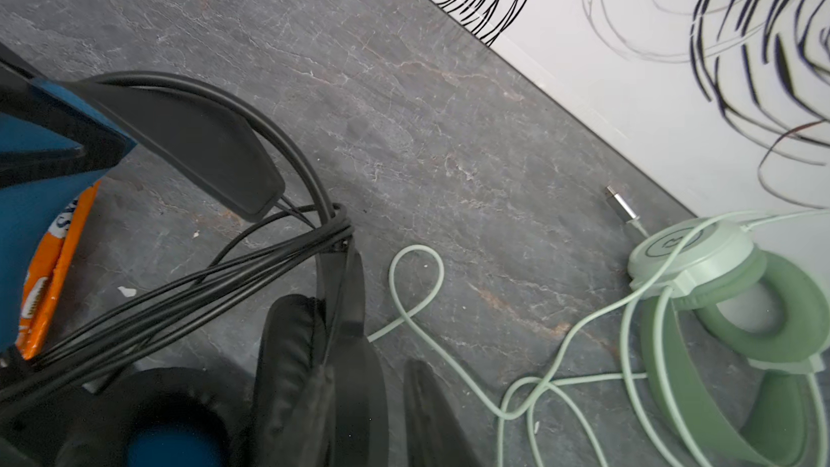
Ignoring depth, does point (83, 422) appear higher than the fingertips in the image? no
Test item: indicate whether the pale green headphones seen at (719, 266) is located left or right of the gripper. right
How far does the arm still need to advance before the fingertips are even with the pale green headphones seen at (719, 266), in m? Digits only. 0.170
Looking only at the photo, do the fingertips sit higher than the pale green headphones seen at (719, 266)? no
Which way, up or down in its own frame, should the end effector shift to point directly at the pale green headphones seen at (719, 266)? down
